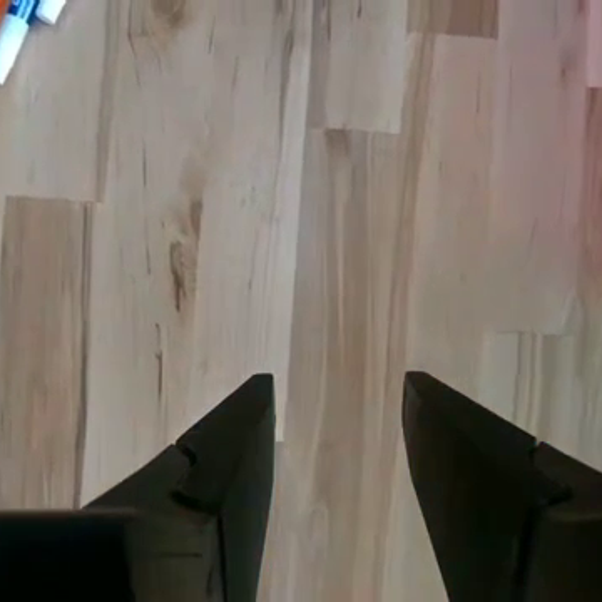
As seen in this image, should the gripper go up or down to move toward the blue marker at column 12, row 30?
Up
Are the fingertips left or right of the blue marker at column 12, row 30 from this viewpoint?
Right
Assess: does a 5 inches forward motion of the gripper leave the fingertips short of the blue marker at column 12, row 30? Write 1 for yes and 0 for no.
1
